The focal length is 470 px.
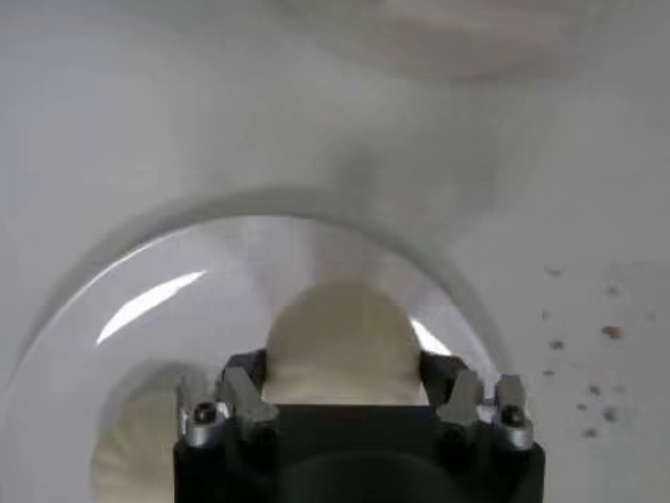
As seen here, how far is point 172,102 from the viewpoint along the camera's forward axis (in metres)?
0.314

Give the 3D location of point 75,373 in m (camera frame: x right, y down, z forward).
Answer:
(-0.158, 0.074, 0.280)

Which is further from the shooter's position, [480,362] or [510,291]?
[510,291]

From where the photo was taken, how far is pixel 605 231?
0.335 m

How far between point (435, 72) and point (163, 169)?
200mm

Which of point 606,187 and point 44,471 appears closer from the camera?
point 44,471

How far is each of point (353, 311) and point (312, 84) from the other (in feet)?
0.558

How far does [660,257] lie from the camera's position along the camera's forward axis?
33.7 centimetres

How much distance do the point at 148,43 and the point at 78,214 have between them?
125 mm

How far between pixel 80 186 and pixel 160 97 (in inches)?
3.15

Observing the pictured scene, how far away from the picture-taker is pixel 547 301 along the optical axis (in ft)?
1.071

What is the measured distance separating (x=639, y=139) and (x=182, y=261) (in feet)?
1.086

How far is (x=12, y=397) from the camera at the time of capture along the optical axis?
0.872 feet

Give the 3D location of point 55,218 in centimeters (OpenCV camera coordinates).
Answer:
(-18.2, -2.1, 29.9)

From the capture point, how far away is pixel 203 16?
32.1 centimetres

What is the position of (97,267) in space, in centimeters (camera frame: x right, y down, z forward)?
(-15.5, 1.0, 30.0)

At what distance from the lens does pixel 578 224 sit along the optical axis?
334 mm

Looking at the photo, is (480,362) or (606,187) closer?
(480,362)

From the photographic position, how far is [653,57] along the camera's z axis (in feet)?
1.149

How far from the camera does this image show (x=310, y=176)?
319mm

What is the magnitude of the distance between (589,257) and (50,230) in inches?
14.39
